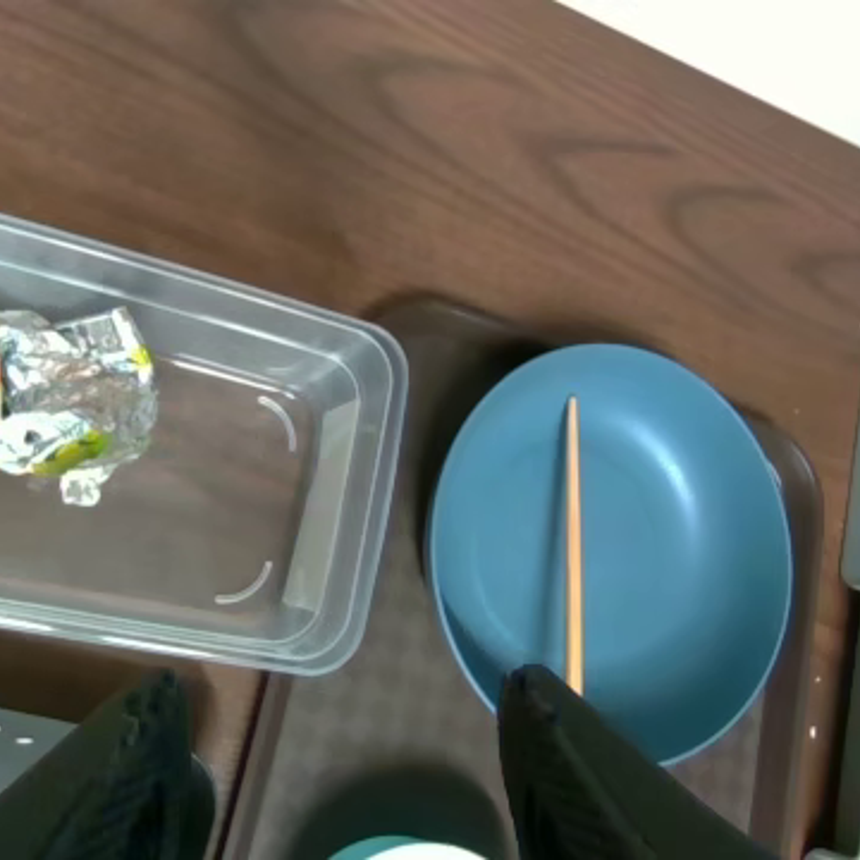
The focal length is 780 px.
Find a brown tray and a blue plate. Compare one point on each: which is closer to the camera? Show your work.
Brown tray: at (371, 760), depth ≈ 36.8 cm
Blue plate: at (684, 526), depth ≈ 42.5 cm
Compare the depths: 36.8 < 42.5
Closer: brown tray
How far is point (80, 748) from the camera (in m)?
0.071
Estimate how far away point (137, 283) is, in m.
0.288
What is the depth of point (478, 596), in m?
0.394
